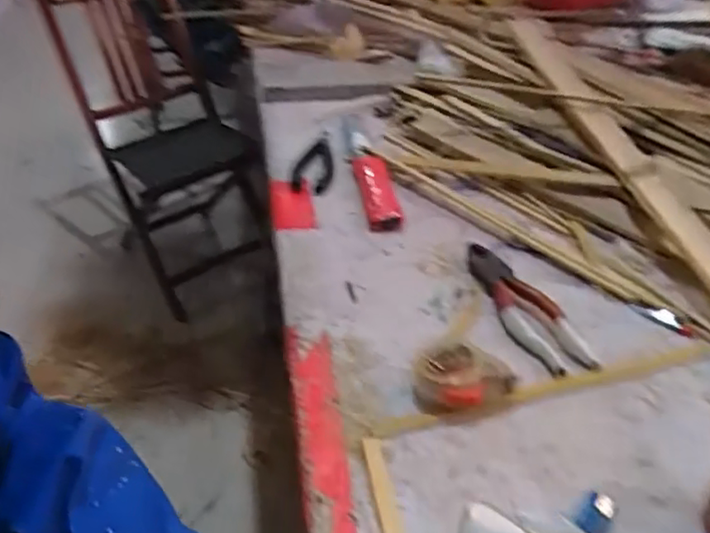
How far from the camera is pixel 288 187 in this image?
0.803m

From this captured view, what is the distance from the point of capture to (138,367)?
1573 millimetres

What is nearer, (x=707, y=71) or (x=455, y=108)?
(x=455, y=108)

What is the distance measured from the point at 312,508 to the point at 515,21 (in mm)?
914

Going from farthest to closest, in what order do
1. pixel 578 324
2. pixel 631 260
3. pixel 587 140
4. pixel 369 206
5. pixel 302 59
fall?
pixel 302 59
pixel 587 140
pixel 369 206
pixel 631 260
pixel 578 324

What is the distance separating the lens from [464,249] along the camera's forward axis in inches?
26.75

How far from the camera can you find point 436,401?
0.504m

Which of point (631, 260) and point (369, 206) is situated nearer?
point (631, 260)

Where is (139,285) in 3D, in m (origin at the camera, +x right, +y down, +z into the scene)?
(-0.642, 0.058, 1.915)

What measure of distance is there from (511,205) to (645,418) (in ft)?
1.044

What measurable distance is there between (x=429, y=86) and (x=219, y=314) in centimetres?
107.2

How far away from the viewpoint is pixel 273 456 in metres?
1.380

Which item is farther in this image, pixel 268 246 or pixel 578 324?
pixel 268 246

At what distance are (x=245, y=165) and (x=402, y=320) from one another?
120.7 centimetres

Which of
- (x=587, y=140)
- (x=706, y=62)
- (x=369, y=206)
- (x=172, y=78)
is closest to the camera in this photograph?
(x=369, y=206)

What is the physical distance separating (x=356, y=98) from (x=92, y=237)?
1.366 meters

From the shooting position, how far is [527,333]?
1.898ft

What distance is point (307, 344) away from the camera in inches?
22.56

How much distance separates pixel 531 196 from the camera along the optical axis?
769 mm

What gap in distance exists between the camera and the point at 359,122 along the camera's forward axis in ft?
3.125

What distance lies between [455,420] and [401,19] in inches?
36.11

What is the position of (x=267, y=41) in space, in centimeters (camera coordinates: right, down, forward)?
(-17.2, -43.9, 127.4)

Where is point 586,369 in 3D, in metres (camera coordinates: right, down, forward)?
(0.189, 0.084, 0.553)
